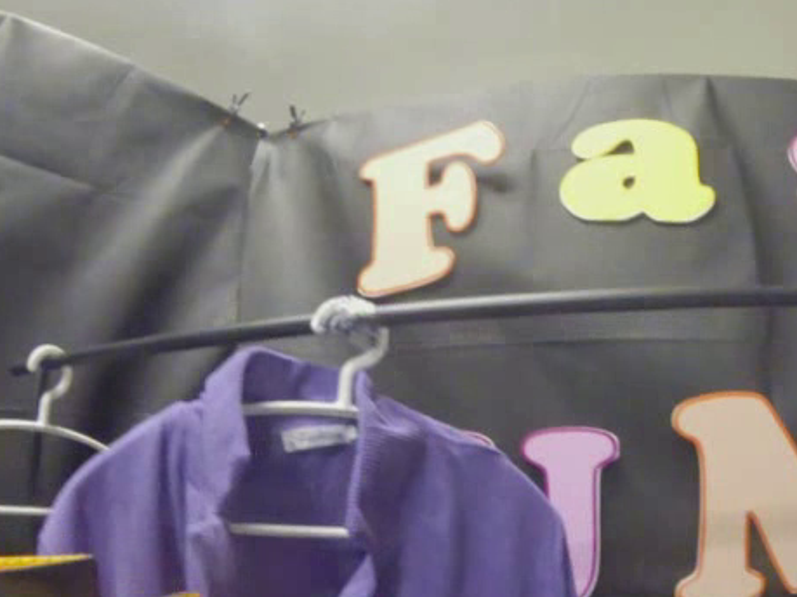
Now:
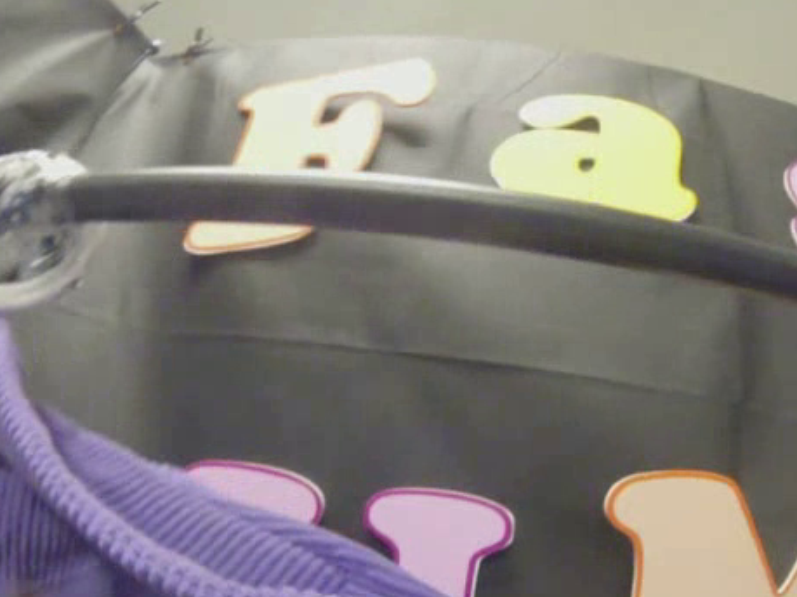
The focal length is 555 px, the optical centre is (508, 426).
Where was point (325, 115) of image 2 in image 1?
[431, 178]
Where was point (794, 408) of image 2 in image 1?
out of view
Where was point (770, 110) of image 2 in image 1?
[771, 91]
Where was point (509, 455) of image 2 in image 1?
[608, 399]
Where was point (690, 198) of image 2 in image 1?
[709, 194]
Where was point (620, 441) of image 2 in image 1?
[683, 379]
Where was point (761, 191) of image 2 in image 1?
[770, 169]
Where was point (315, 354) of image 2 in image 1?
[472, 352]
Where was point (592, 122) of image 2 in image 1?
[627, 144]
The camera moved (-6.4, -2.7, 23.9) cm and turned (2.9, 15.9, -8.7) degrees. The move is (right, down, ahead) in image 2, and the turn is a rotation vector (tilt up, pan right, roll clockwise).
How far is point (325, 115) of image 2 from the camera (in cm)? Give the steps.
Match in image 1: (431, 178)
Lens distortion: too large to triangulate
Depth by eye ≈ 54.1 cm
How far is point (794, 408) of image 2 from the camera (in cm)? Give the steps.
Match in image 1: out of view, so can't triangulate
Depth by eye ≈ 49.0 cm
